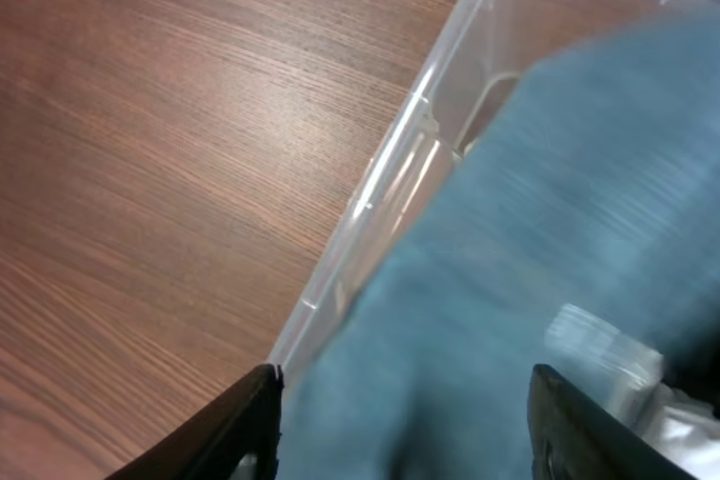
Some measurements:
**In the gripper's frame of reference, is the white garment at [713, 449] up or down from the jaws' axis, and how much?
(a) up 0.122 m
(b) down 0.122 m**
(b)

**what is distance of the container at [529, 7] to the camera
(a) 0.318 m
(b) 3.040 m
(c) 1.433 m
(d) 0.675 m**
(a)

**What horizontal-and-vertical displacement aligns the gripper with the container?
(a) left 0.083 m, then down 0.066 m
(b) right 0.083 m, then up 0.066 m
(c) left 0.083 m, then up 0.066 m
(d) right 0.083 m, then down 0.066 m**
(b)

**teleop check: sideways distance from claw to the white garment at [713, 449]?
(a) right 0.147 m
(b) left 0.147 m**
(a)

**Is the blue garment at [653, 185] left or right of the robot hand?
(a) left
(b) right**
(b)

**Approach-axis distance from fingertips to the blue garment at [653, 185], please.
(a) 0.118 m
(b) 0.042 m
(c) 0.025 m
(d) 0.070 m**
(a)

